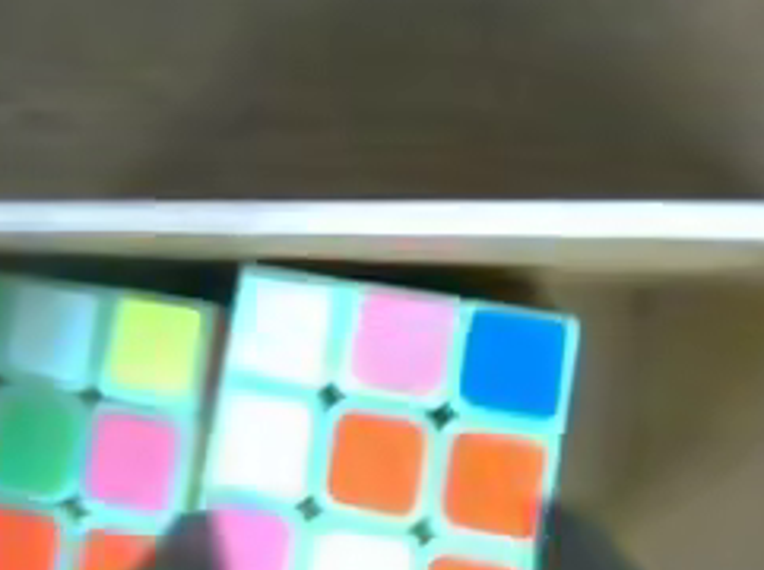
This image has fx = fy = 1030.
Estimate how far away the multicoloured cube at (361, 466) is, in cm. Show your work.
Real size ≈ 5.4 cm
Opposite edges: (212, 443), (543, 496)
Apparent size = √((543 − 212)² + (496 − 443)²) = 335 px
Depth = focal length × real size / apparent size = 1030 × 5.4 / 335 = 16.6 cm
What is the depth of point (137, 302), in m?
0.175
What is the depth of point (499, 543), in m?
0.160
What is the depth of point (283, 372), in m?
0.169
